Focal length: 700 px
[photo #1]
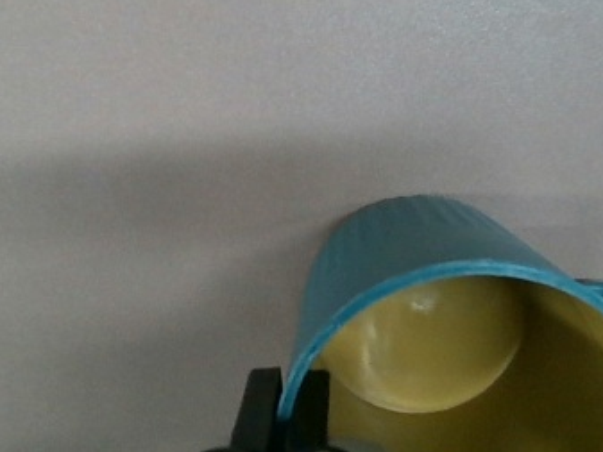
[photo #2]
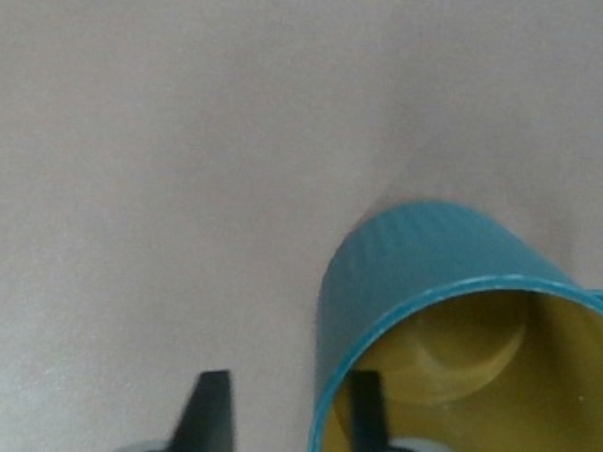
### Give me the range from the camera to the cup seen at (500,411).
21.8 centimeters.

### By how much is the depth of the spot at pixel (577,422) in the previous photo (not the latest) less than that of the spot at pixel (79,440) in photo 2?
7.8 centimeters.

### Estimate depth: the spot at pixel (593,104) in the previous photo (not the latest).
20.5 centimeters.

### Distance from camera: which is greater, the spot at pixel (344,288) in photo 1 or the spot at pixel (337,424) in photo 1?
The spot at pixel (337,424) in photo 1.

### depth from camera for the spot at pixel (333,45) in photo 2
22.3 centimeters.

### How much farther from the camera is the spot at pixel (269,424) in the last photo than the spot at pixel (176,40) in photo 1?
4.7 centimeters.

